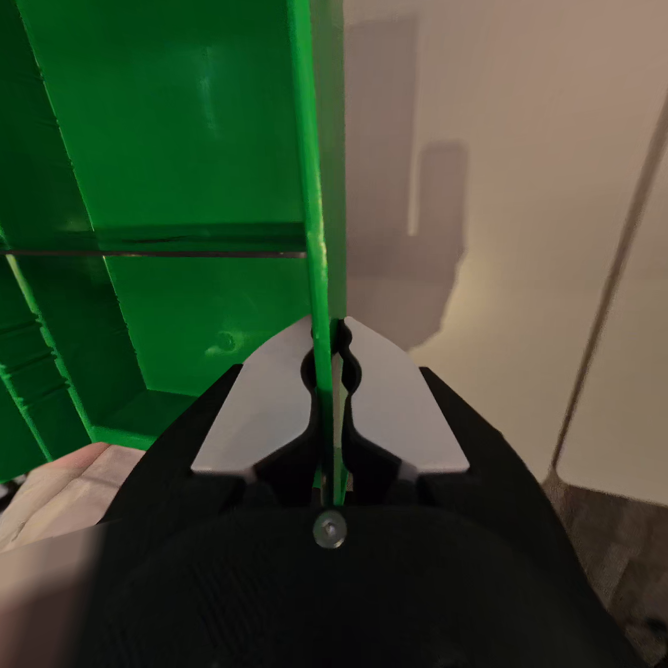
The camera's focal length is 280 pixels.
Checking point (632, 119) against point (75, 320), the one with less depth is point (75, 320).
From where the picture was taken, the blurred table at (506, 181) is about thirty centimetres away.
From where the picture was taken, point (123, 17) is about fifteen centimetres away.
Between point (556, 145) and point (650, 358), the one that comes first in depth is point (556, 145).
